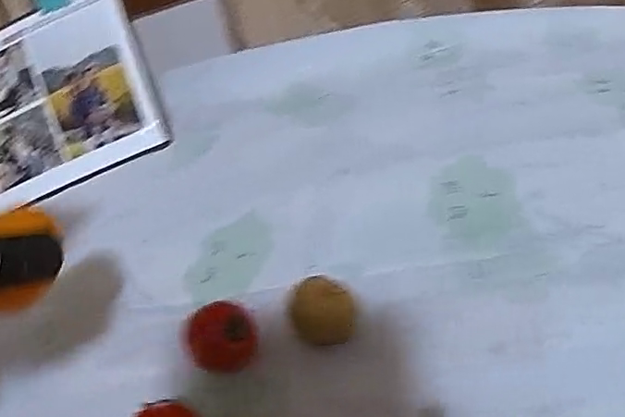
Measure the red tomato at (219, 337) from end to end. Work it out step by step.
True size ≈ 2.8 cm
Edges: (185, 337), (257, 337)
Size in the image = 257 − 185 = 72 px
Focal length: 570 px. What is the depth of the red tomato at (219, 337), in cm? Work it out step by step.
Depth = focal length × true size / size in the image = 570 × 2.8 / 72 = 22.2 cm
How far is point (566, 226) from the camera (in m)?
0.242
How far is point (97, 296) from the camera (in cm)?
28.5
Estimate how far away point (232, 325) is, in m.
0.214
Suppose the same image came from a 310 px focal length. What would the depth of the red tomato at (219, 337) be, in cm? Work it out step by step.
Depth = focal length × true size / size in the image = 310 × 2.8 / 72 = 12.1 cm
